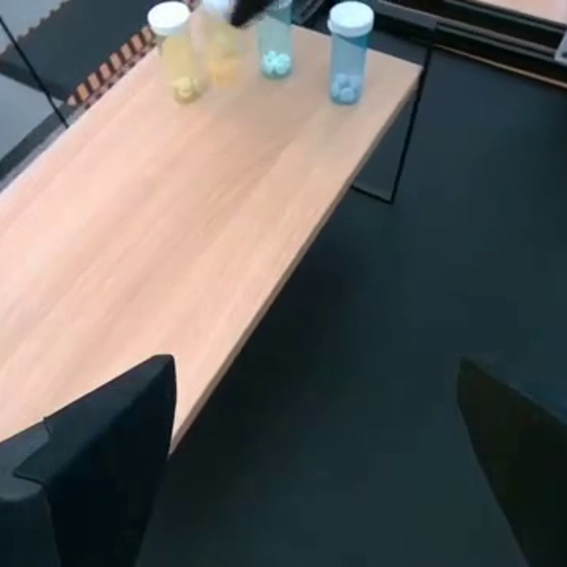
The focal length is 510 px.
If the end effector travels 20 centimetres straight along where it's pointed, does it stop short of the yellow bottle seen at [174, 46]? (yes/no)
yes
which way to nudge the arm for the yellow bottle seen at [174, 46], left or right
left
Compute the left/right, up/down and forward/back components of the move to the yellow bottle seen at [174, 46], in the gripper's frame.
left by 7.5 centimetres, then up by 9.1 centimetres, then forward by 27.2 centimetres
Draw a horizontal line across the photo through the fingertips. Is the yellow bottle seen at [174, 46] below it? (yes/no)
no
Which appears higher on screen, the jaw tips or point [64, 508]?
the jaw tips
